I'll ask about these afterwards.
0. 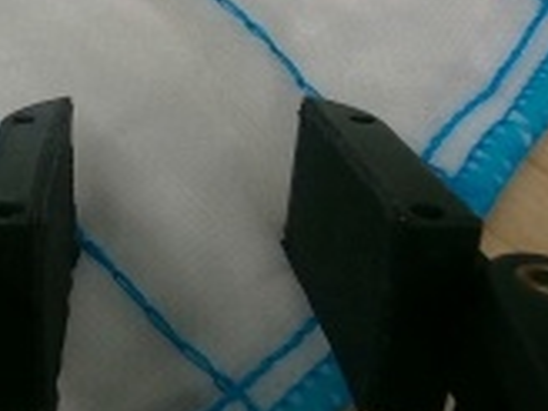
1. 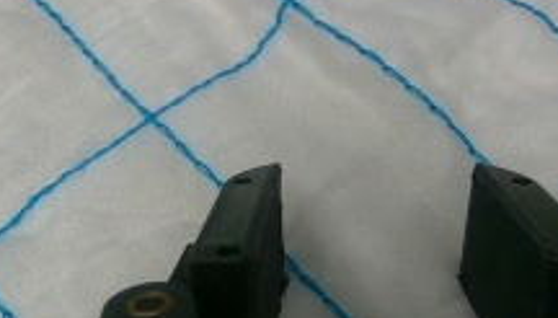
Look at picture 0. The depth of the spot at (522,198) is 12.5 centimetres.
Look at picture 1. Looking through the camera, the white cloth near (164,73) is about 14.2 centimetres away.
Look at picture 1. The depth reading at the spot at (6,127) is 13.7 centimetres.
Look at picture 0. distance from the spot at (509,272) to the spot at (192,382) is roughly 4.8 centimetres
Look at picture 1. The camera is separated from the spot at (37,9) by 15.7 centimetres.
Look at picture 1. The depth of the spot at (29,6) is 15.8 centimetres.
